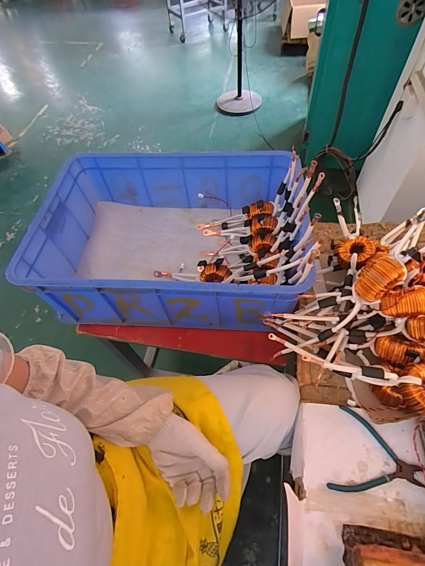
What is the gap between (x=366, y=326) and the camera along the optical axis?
1.827ft

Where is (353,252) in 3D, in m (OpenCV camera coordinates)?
(0.305, -0.067, 0.618)

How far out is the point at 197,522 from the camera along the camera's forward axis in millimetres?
436

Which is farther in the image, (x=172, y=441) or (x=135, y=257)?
(x=135, y=257)

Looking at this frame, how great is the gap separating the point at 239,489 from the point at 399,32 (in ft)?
5.608

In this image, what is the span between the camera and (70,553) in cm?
21.8

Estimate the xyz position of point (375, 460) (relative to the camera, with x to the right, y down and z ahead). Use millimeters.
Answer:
(264, 287, 468)

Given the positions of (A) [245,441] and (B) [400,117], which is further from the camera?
(B) [400,117]

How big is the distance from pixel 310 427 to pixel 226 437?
148 millimetres

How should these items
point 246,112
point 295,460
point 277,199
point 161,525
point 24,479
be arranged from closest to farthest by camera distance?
1. point 24,479
2. point 161,525
3. point 295,460
4. point 277,199
5. point 246,112

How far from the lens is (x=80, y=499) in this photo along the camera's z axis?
0.800 feet

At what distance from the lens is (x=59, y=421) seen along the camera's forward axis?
268 millimetres

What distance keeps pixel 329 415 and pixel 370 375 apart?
0.104 meters

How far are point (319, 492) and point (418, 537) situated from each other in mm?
138

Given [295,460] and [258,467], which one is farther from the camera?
[258,467]

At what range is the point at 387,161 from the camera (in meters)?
1.349

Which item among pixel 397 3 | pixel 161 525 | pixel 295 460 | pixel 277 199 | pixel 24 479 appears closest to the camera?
pixel 24 479

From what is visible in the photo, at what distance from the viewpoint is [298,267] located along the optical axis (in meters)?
0.560

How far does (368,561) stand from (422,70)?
140.5 centimetres

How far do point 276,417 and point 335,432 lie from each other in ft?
0.338

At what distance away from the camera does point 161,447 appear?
17.40 inches

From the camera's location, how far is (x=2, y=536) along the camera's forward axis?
191mm

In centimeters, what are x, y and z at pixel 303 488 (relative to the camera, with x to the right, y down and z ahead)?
(14.2, 31.8, 45.1)
